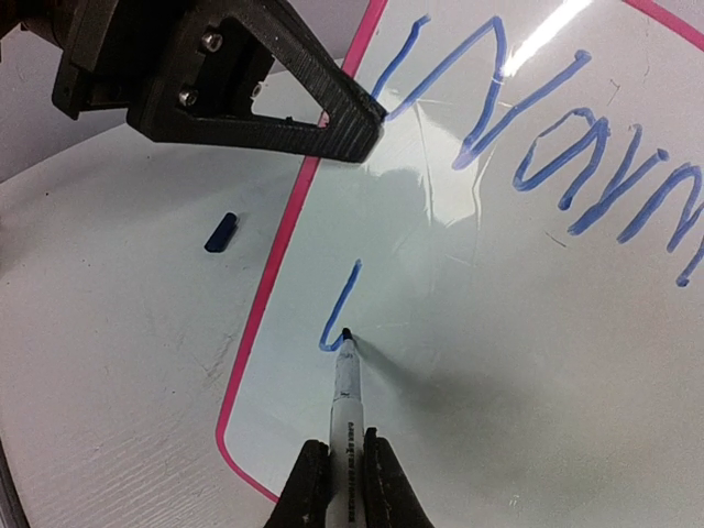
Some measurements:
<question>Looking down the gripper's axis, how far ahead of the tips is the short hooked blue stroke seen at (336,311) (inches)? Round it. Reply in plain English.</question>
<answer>Projected onto the approach axis, the distance from the fingertips to the short hooked blue stroke seen at (336,311) comes to 2in.</answer>
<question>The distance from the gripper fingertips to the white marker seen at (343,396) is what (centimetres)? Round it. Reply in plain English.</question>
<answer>The gap between the jaw tips and the white marker seen at (343,396) is about 2cm.</answer>
